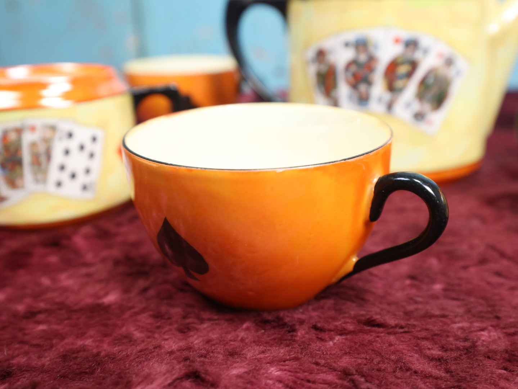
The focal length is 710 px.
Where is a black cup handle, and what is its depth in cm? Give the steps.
Location: (424, 236)
Opposite edges: (338, 281), (429, 178)
Span in pixels = √((429 - 338)² + (281 - 178)²) = 137 px
Actual span ≈ 4.4 cm
Depth = focal length · actual span / span in pixels = 710 · 4.4 / 137 = 22.8 cm
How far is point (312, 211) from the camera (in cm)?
22.1
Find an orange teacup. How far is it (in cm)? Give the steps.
Location: (268, 196)
Opposite edges: (131, 188), (447, 209)
Span in pixels = √((447 - 131)² + (209 - 188)²) = 317 px
Actual span ≈ 10.3 cm
Depth = focal length · actual span / span in pixels = 710 · 10.3 / 317 = 23.1 cm
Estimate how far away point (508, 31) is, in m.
0.32
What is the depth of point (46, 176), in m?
0.30
